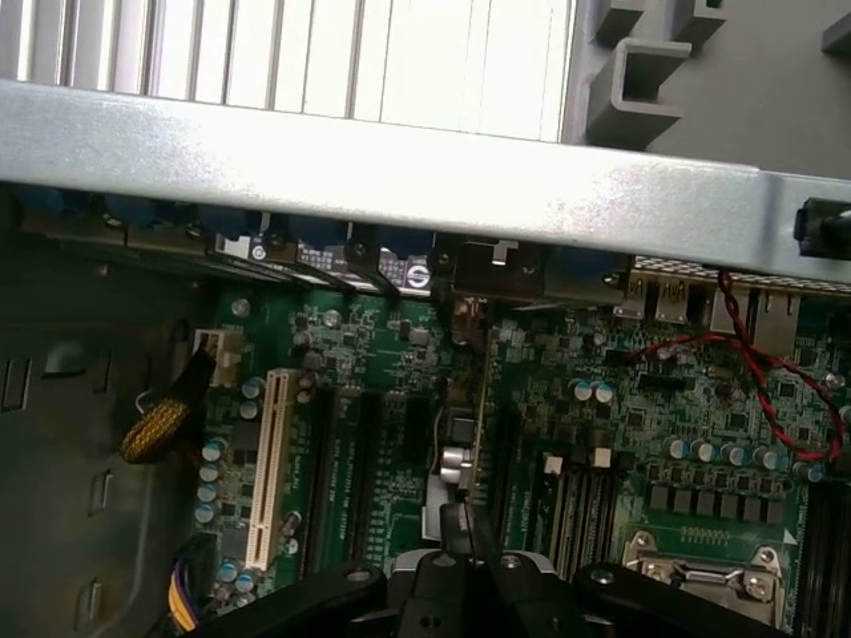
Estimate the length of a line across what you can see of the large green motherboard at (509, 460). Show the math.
Actual size ≈ 26.3 cm
Edges: (226, 450), (820, 471)
Size in pixels = √((820 − 226)² + (471 − 450)²) = 594 px
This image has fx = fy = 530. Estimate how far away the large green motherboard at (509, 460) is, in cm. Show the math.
Distance = focal length × actual size / size in pixels = 530 × 26.3 / 594 = 23.5 cm
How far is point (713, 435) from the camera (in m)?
0.23
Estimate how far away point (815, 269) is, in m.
0.09
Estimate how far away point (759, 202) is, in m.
0.09
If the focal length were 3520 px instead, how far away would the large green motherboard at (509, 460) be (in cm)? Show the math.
Distance = focal length × actual size / size in pixels = 3520 × 26.3 / 594 = 155.9 cm
